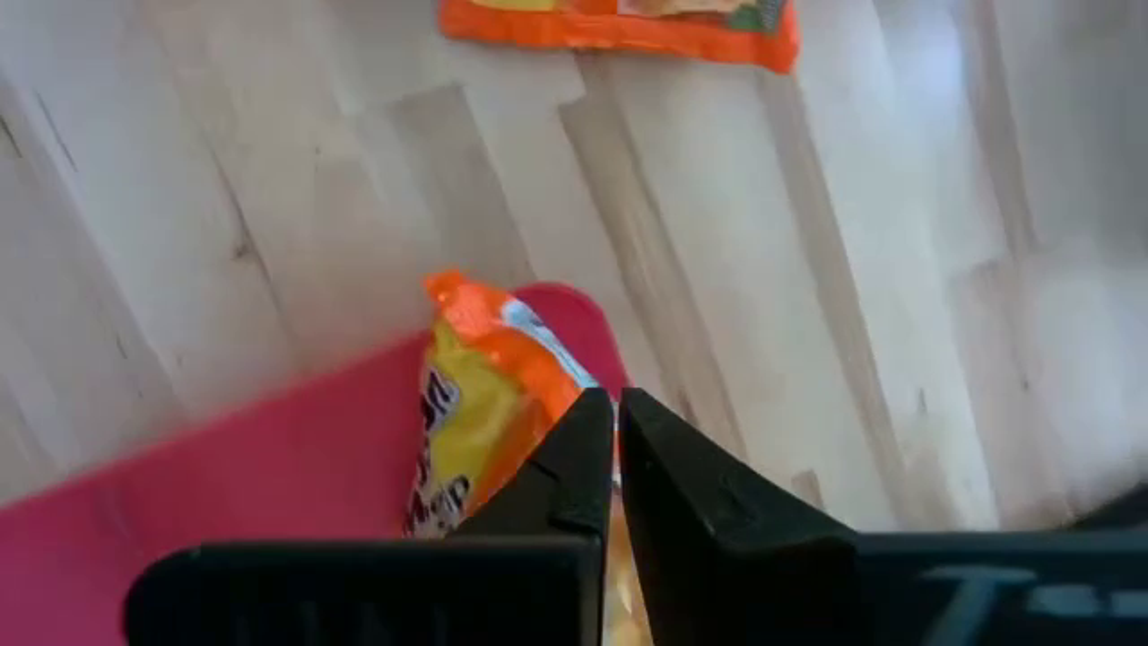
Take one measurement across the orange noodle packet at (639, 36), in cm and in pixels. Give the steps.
Actual span ≈ 12.4 cm
Endpoints: (451, 36), (799, 36)
Span in the image = 799 - 451 = 348 px
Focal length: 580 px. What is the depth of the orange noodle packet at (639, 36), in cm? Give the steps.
Distance = focal length × actual span / span in the image = 580 × 12.4 / 348 = 20.7 cm
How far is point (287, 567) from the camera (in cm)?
3.4
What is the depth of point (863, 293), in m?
0.253
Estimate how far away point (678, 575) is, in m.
0.068
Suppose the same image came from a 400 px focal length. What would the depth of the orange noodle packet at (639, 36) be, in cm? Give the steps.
Distance = focal length × actual span / span in the image = 400 × 12.4 / 348 = 14.3 cm
